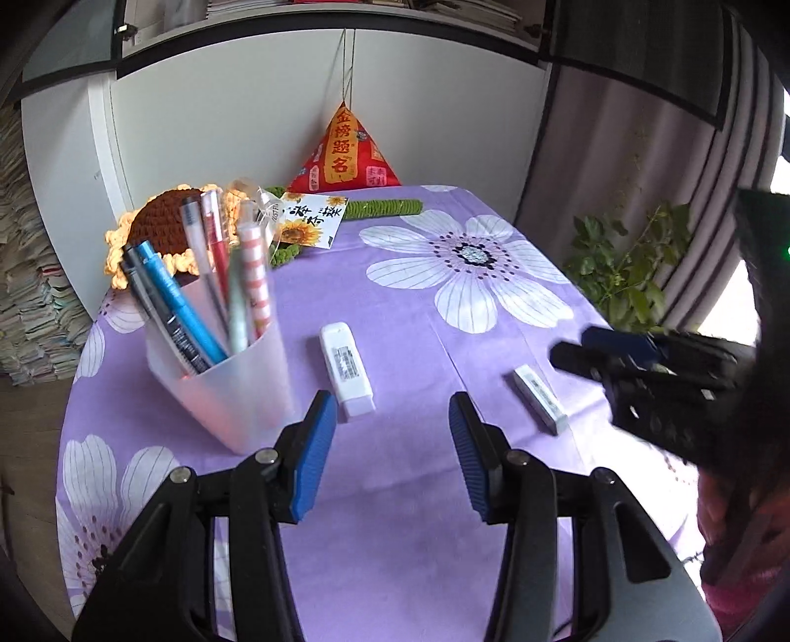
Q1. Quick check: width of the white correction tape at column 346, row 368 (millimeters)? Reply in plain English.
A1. To grasp the white correction tape at column 346, row 368, the gripper must open about 25 mm.

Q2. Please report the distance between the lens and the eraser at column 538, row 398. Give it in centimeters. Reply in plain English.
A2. The eraser at column 538, row 398 has a depth from the camera of 20.6 cm.

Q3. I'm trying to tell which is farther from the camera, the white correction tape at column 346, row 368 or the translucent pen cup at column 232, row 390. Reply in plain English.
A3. Out of the white correction tape at column 346, row 368 and the translucent pen cup at column 232, row 390, the one further from the camera is the white correction tape.

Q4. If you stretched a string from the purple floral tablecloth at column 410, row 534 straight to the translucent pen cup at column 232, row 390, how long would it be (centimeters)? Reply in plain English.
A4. The actual distance between the purple floral tablecloth at column 410, row 534 and the translucent pen cup at column 232, row 390 is close to 12.7 cm.

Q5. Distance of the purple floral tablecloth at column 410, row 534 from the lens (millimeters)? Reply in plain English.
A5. The estimated depth of the purple floral tablecloth at column 410, row 534 from the camera is 146 mm.

